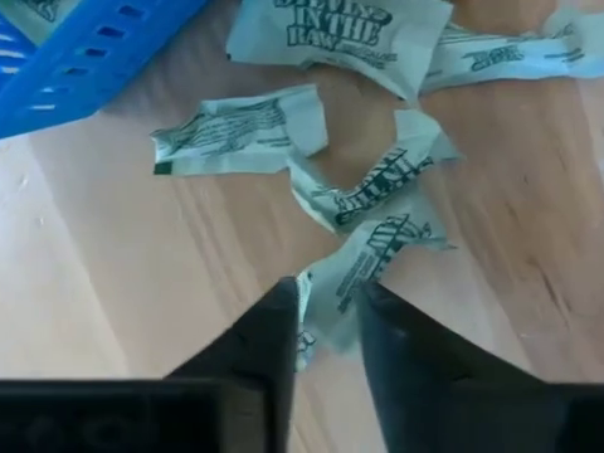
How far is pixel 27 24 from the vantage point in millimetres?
132

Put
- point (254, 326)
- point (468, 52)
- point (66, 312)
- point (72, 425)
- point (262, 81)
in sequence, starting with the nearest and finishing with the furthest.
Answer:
point (72, 425), point (254, 326), point (468, 52), point (262, 81), point (66, 312)

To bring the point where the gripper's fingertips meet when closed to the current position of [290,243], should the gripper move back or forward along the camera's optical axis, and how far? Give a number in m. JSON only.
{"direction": "forward", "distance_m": 0.033}

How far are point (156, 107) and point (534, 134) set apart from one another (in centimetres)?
12.3

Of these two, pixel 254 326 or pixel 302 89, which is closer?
pixel 254 326

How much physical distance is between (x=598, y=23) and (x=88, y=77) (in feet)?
0.441

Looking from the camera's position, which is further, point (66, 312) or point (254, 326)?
point (66, 312)

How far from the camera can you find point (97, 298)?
0.514ft

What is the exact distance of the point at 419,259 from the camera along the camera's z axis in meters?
0.137

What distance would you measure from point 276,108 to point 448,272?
7.7 centimetres

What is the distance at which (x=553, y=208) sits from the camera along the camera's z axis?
128 mm

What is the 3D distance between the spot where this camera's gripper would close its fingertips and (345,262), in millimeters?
14

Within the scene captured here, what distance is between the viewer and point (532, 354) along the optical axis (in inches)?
5.38

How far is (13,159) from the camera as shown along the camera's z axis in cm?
15.2

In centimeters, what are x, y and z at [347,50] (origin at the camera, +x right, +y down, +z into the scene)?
(1.3, -5.0, 11.6)

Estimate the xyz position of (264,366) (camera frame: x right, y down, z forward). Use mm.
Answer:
(-6, 22, 63)

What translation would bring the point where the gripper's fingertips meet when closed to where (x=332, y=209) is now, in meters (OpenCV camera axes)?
(0.001, -0.025, 0.012)

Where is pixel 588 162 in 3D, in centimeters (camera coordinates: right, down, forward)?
(8.7, -1.9, 12.5)

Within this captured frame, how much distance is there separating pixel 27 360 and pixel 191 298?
0.265 feet

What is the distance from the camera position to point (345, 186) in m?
0.136

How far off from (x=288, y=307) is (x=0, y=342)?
14.9 cm

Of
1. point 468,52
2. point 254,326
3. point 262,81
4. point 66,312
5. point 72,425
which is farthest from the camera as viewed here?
point 66,312

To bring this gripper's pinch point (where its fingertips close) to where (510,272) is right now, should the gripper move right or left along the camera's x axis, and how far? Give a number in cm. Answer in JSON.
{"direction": "right", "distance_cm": 5.9}

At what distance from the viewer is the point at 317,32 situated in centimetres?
11.5

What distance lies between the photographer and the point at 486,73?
0.117 m

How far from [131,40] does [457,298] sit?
127 mm

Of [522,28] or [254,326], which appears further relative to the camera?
[522,28]
